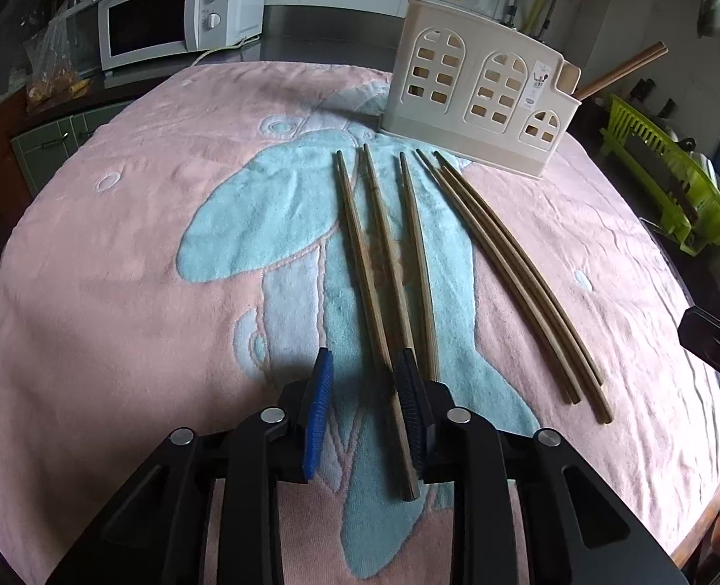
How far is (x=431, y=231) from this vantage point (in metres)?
0.196

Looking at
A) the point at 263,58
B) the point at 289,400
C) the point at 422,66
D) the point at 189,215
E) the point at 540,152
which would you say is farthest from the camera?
the point at 263,58

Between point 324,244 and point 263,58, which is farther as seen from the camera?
point 263,58

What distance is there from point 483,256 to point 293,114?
9.23 inches

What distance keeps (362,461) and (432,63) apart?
0.952ft

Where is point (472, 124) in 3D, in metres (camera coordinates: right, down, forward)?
(0.107, -0.159, 0.244)

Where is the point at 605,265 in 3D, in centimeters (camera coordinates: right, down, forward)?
(23.0, -2.3, 21.7)

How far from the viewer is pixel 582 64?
2.027 feet

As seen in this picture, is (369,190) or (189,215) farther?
(369,190)

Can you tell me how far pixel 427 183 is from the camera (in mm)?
228

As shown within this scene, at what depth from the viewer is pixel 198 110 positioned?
260 mm

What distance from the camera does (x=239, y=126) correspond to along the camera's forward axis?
243 millimetres

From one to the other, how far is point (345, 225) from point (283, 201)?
1.77 inches

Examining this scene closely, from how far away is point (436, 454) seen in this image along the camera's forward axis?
7.0cm

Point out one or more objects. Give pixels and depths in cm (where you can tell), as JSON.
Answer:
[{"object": "white microwave", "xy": [181, 11]}, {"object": "cream utensil holder", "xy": [476, 94], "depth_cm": 21.8}, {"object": "green dish rack", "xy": [668, 173]}]

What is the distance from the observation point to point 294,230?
0.176 metres

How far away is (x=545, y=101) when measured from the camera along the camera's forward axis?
0.208m

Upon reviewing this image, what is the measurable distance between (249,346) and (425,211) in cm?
14.6
